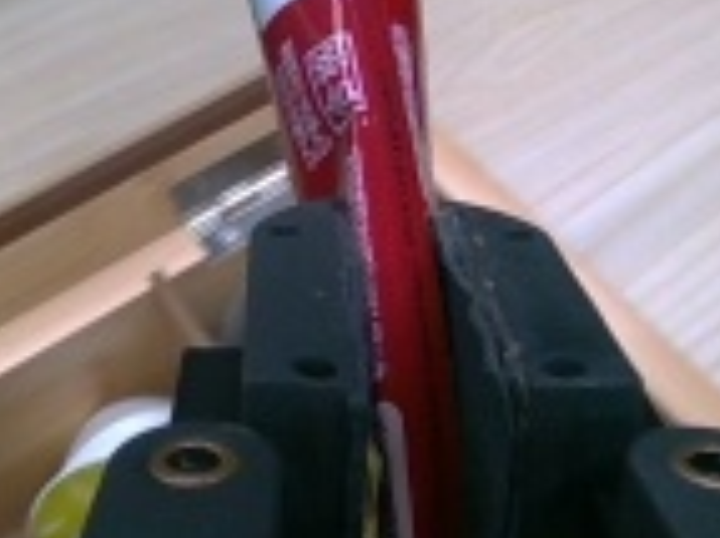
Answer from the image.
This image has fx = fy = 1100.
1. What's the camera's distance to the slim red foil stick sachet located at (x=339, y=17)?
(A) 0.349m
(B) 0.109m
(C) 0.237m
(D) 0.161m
(B)
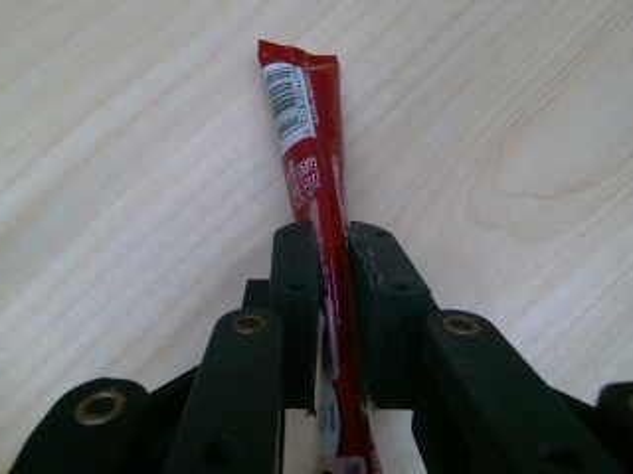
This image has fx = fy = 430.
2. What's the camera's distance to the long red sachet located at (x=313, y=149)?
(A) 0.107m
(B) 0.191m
(A)
